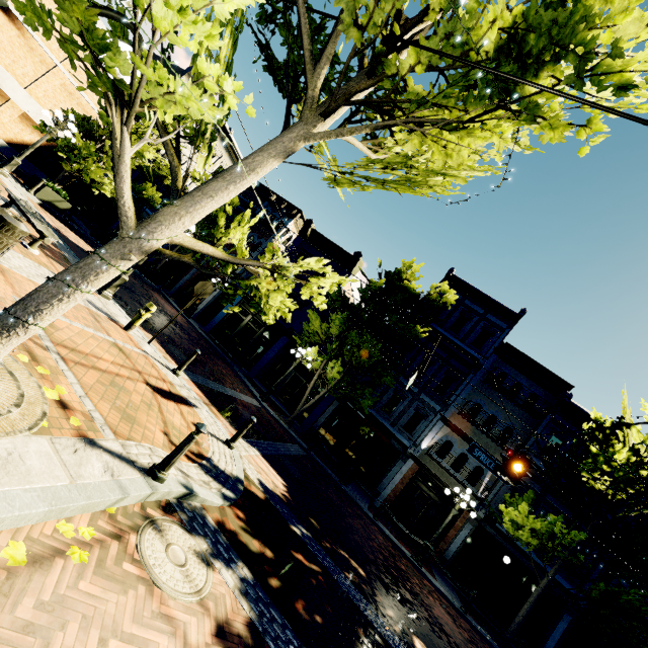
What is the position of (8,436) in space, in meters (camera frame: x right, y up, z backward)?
(-2.92, -1.05, -3.00)

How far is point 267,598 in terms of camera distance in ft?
13.9

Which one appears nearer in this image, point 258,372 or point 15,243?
point 15,243

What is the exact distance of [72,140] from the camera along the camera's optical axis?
45.8ft

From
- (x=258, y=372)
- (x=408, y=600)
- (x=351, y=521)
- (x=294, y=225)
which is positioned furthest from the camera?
(x=294, y=225)

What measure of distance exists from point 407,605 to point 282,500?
14.6ft

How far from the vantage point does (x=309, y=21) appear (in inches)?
174

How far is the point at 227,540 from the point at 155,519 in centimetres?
125

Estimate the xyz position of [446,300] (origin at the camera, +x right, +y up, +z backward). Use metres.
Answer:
(6.45, 1.26, -17.14)

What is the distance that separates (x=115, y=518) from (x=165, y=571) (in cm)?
75

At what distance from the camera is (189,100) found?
2199 millimetres

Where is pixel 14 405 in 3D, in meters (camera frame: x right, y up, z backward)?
(-3.23, -0.85, -3.38)

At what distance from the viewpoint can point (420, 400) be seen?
19.4 meters

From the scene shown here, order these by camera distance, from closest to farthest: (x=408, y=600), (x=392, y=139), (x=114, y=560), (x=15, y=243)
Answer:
(x=114, y=560)
(x=392, y=139)
(x=15, y=243)
(x=408, y=600)

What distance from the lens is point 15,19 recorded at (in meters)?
16.1

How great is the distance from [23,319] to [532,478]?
2117cm

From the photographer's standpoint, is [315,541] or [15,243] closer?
[15,243]

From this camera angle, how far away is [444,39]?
2795 mm

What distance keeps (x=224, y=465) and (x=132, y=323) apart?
4684 millimetres

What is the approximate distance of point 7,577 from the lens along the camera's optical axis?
7.41 feet

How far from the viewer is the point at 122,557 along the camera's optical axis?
309 cm

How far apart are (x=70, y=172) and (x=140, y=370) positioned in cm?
1406

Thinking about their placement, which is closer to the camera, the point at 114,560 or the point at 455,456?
the point at 114,560
